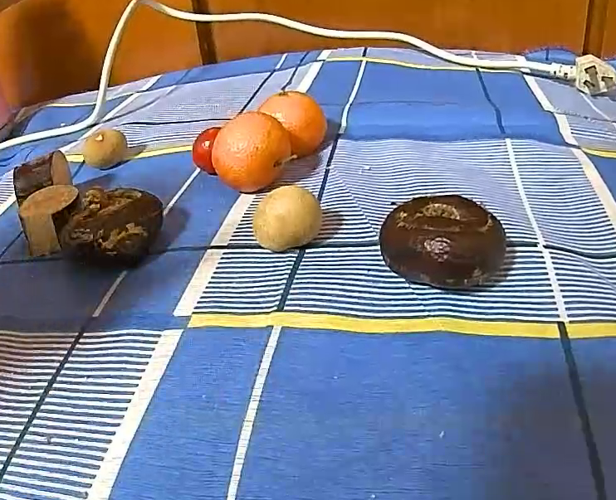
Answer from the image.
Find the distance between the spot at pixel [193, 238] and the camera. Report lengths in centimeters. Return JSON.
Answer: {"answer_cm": 22.2}
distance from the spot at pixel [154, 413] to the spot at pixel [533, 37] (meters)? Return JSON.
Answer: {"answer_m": 0.474}
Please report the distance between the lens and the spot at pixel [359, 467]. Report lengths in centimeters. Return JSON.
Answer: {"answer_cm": 11.6}
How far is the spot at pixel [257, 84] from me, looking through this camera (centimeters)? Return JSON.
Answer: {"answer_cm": 40.3}
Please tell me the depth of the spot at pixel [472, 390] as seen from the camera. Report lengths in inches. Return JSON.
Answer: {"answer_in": 5.2}
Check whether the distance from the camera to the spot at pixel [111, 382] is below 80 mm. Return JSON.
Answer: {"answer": false}
